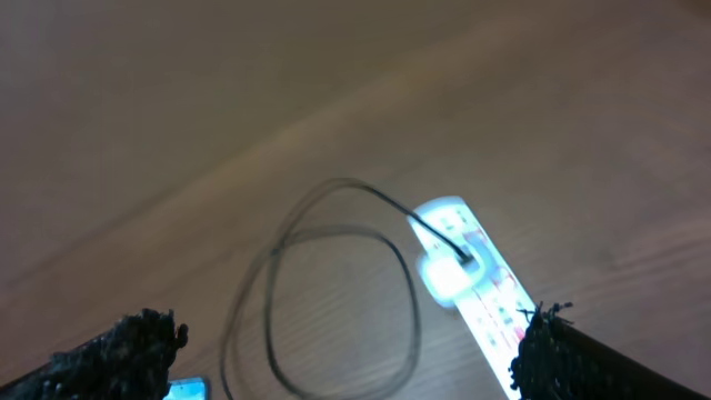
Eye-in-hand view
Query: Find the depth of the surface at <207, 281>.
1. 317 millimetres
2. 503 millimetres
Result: 2.
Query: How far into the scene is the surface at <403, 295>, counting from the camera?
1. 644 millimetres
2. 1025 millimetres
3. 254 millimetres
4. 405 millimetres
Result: 4.
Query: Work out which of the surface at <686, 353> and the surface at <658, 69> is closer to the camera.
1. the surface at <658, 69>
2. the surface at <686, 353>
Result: 2.
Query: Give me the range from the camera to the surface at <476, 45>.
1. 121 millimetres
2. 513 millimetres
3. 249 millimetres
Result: 2.
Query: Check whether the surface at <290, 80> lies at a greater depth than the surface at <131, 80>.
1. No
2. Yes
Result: 2.
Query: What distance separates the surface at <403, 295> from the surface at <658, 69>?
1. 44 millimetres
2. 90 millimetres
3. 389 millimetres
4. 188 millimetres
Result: 3.
